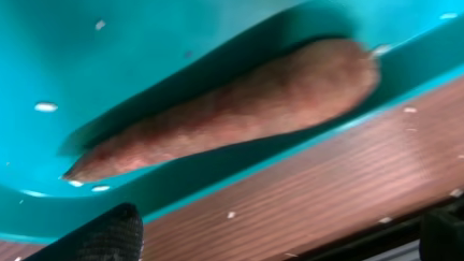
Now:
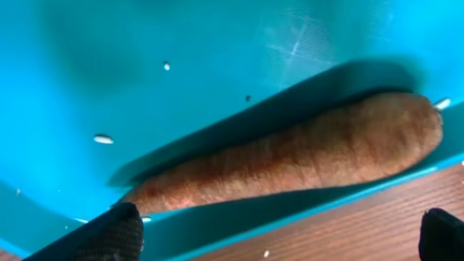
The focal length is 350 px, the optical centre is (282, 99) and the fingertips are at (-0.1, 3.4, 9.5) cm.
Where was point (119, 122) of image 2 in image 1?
[61, 87]
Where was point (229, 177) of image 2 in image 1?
[175, 133]
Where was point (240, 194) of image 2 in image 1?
[187, 150]
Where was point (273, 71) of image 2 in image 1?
[210, 24]
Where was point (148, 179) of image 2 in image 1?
[98, 144]
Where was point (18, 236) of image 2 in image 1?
out of view
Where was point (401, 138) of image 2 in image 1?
[332, 80]
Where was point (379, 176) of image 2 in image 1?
[318, 120]
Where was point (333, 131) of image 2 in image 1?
[270, 79]
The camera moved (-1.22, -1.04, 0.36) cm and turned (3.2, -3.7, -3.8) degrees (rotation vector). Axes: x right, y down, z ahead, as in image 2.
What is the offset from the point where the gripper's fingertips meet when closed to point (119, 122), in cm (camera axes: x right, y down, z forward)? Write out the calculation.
Match in image 1: (61, 87)
Lens distortion: small
With the camera's turn undone = (61, 87) rotated by (-3.2, 3.7, 3.8) degrees = (92, 93)
Disparity in y = 93 − 122 = -29 px
Pixels from centre = 93 − 99 = -6 px
Depth = (focal length × move down − pixels from centre × move ahead) / disparity = (350 × (-1.04) − (-6) × 0.36) / (-29) = (-364 − (-2.16)) / (-29) = -361.84 / (-29) = 12.5 cm
Right of the camera = (x − centre x) × depth / focal length = (119 − 282) × 12.5 / 350 = -5.8 cm
Down from the camera = (y − centre y) × depth / focal length = (122 − 99) × 12.5 / 350 = 0.8 cm
From the fingertips = (right, down, depth) − fingertips = (-5.8, 0.8, 12.5) − (-0.1, 3.4, 9.5) = (-5.7, -2.6, 3.0) cm
Would the fingertips close on that exact spot? no
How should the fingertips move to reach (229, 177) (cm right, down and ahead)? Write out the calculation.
Match in image 1: (175, 133)
Lens distortion: small
With the camera's turn undone = (175, 133) rotated by (-3.2, 3.7, 3.8) degrees = (196, 146)
Disparity in x = 196 − 229 = -33 px
Pixels from centre = 196 − 282 = -86 px
Depth = (focal length × move right − pixels from centre × move ahead) / disparity = (350 × (-1.22) − (-86) × 0.36) / (-33) = (-427 − (-30.96)) / (-33) = -396.04 / (-33) = 12.0 cm
Right of the camera = (x − centre x) × depth / focal length = (229 − 282) × 12.0 / 350 = -1.8 cm
Down from the camera = (y − centre y) × depth / focal length = (177 − 99) × 12.0 / 350 = 2.7 cm
From the fingertips = (right, down, depth) − fingertips = (-1.8, 2.7, 12.0) − (-0.1, 3.4, 9.5) = (-1.7, -0.7, 2.5) cm
Would the fingertips close on that exact spot? no
